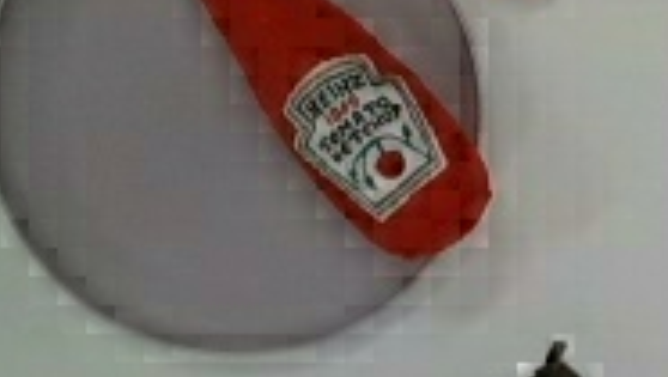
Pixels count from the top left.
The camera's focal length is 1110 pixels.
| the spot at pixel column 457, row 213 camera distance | 19.3 inches |
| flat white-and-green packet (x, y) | Can't see any flat white-and-green packet |
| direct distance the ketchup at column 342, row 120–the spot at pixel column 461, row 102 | 2.9 inches |
